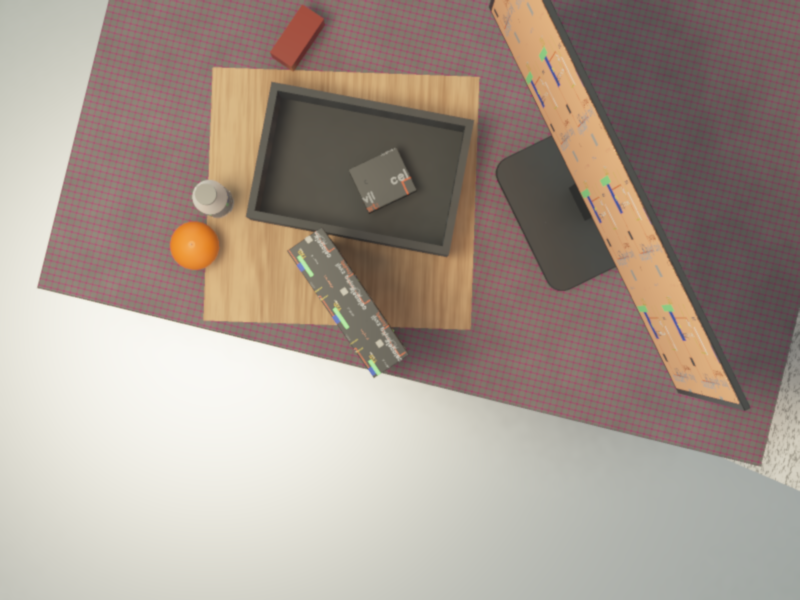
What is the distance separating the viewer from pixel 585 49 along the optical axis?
2.129 m

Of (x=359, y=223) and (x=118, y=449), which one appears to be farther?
(x=118, y=449)

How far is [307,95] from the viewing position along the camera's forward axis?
2.050m

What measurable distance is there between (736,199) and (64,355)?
52.25 inches

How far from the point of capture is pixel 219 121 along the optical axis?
2.124 metres

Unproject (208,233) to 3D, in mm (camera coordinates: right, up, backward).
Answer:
(-280, 97, -2067)

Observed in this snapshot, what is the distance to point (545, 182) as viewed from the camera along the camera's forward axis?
211.6 cm

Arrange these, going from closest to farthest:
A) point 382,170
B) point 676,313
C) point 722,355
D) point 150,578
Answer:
point 722,355, point 676,313, point 382,170, point 150,578

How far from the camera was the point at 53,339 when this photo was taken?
8.952 feet

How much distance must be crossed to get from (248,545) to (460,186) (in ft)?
3.298

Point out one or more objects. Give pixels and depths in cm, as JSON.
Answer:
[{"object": "block", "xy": [297, 38], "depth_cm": 208.0}, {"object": "monitor", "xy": [602, 198], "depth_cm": 183.0}]

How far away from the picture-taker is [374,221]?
2120 millimetres

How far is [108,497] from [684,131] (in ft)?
4.331

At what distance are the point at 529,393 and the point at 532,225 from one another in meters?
0.252

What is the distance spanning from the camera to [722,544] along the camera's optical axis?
8.964ft

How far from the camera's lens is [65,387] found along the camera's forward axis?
2.728 m

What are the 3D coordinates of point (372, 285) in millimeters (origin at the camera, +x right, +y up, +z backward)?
(-41, 22, -2122)

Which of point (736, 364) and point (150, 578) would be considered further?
point (150, 578)
